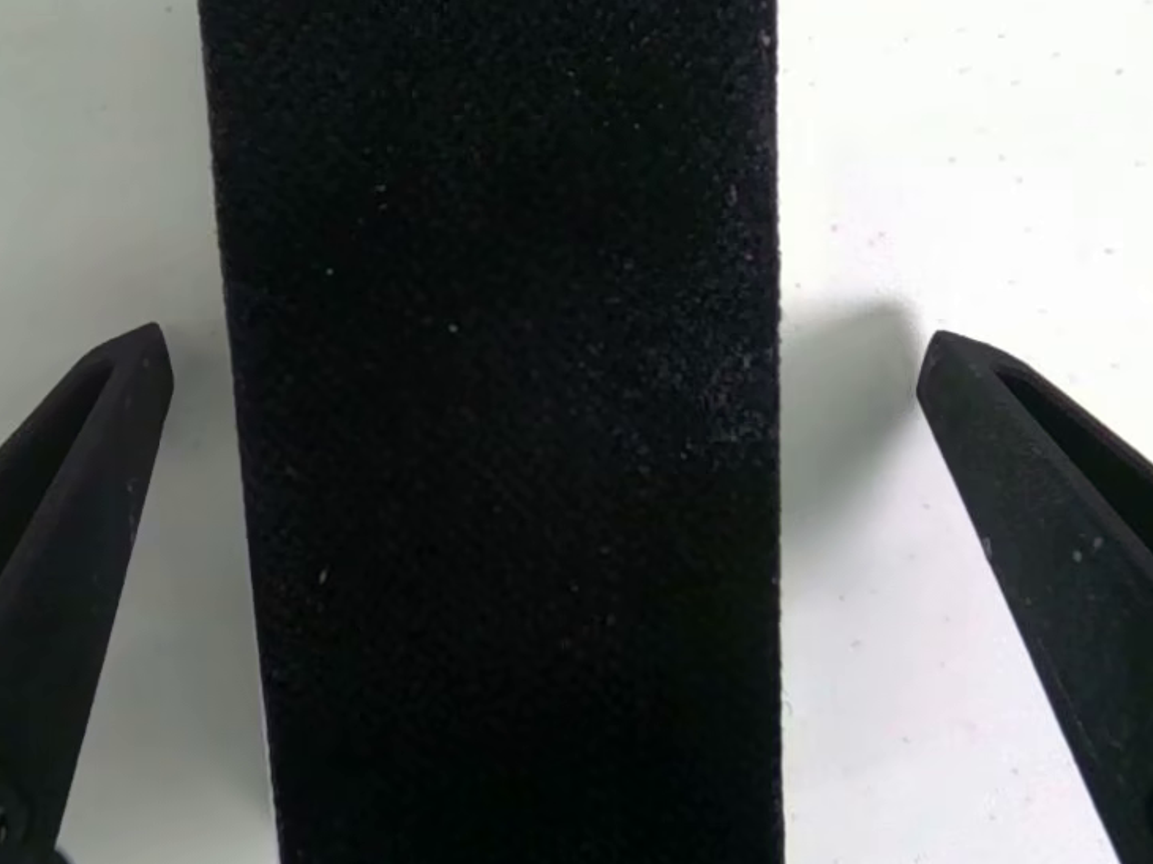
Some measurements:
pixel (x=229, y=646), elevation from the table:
0.00 m.
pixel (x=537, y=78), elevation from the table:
0.03 m.
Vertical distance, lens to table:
0.13 m.
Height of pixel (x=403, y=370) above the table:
0.03 m.
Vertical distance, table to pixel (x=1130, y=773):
0.05 m.
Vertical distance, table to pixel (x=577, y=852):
0.03 m.
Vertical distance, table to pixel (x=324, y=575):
0.03 m.
